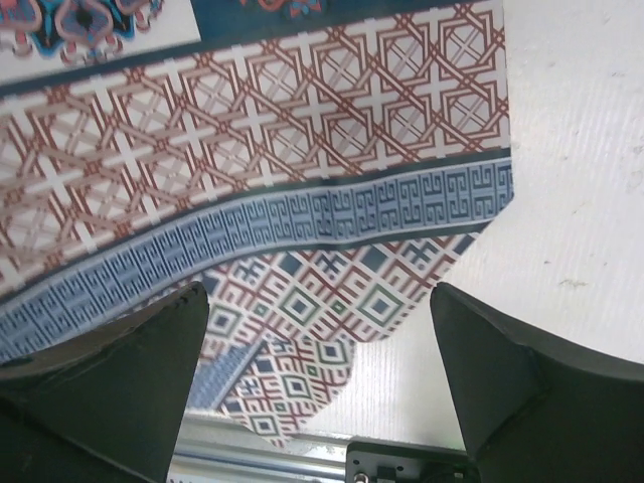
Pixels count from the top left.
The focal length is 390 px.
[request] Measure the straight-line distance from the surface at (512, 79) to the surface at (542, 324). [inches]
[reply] About 6.6 in.
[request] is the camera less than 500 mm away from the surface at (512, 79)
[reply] Yep.
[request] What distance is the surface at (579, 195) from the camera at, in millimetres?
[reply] About 246 mm.
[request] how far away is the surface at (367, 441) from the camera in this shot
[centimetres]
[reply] About 34.9 cm.
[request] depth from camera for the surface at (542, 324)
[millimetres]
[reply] About 277 mm.
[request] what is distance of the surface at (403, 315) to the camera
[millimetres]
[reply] About 293 mm.
